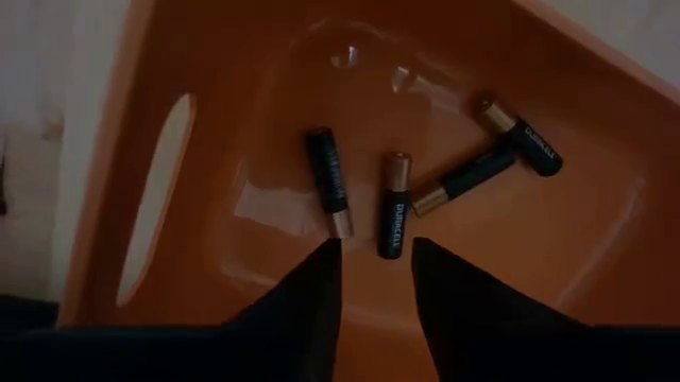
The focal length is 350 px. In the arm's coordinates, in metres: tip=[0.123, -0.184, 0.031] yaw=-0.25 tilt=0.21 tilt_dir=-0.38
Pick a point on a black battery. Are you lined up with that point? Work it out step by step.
Black battery: at (392, 219)
Going straight down, the gripper lands at: (352, 214)
Error right in the image ~ 0.015 m
Error up in the image ~ -0.001 m
Image right, in the arm's axes = (cos(yaw), sin(yaw)) = (cos(-0.25), sin(-0.25)) = (0.969, -0.247)
Image up, in the arm's axes = (-sin(yaw), cos(yaw)) = (0.247, 0.969)
Move = error right * image right + error up * image up = 0.015 * (0.969, -0.247) + (-0.001) * (0.247, 0.969) = (0.014, -0.005) m
Target = tip + move = (0.123, -0.184) + (0.014, -0.005) = (0.137, -0.189) m
Distance to move = sqrt(0.014**2 + (-0.005)**2) = 0.015 m
Lined up (within 0.02 m)? 0.015 < 0.02, so yes
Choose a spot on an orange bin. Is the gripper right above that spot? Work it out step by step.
Orange bin: at (594, 265)
Going straight down, the gripper lands at: (352, 214)
Error right in the image ~ 0.115 m
Error up in the image ~ -0.034 m
Image right, in the arm's axes = (cos(yaw), sin(yaw)) = (cos(-0.25), sin(-0.25)) = (0.969, -0.247)
Image up, in the arm's axes = (-sin(yaw), cos(yaw)) = (0.247, 0.969)
Move = error right * image right + error up * image up = 0.115 * (0.969, -0.247) + (-0.034) * (0.247, 0.969) = (0.103, -0.061) m
Target = tip + move = (0.123, -0.184) + (0.103, -0.061) = (0.226, -0.245) m
Distance to move = sqrt(0.103**2 + (-0.061)**2) = 0.120 m
Lined up (within 0.02 m)? 0.120 >= 0.02, so no
